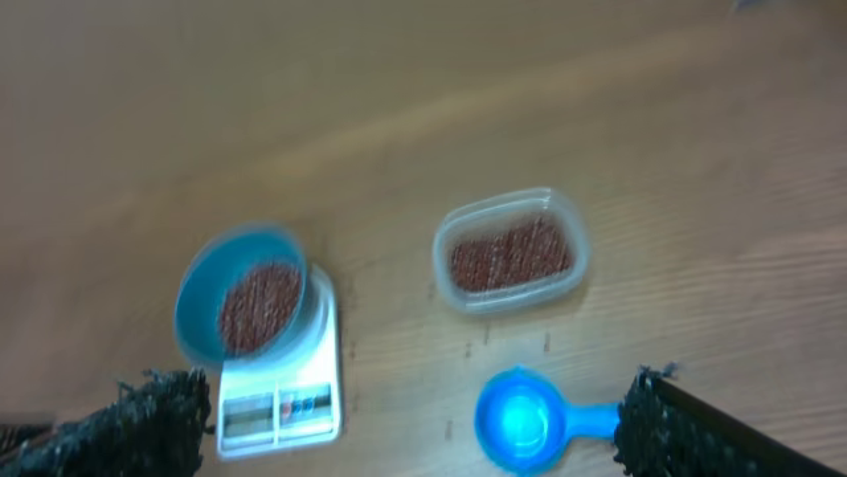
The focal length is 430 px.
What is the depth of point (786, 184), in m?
0.494
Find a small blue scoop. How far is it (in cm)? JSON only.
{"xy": [527, 423], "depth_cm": 43.2}
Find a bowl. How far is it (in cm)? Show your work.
Position in the image: (483, 217)
Edges: (434, 270), (585, 232)
Span in pixels = √((585 − 434)² + (270 − 232)²) = 156 px
Real span ≈ 16.6 cm
Depth = focal length × real span ÷ span in pixels = 430 × 16.6 ÷ 156 = 45.8 cm
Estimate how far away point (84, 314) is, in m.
0.667
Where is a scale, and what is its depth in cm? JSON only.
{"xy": [281, 386], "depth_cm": 51.1}
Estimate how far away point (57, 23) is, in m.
0.529
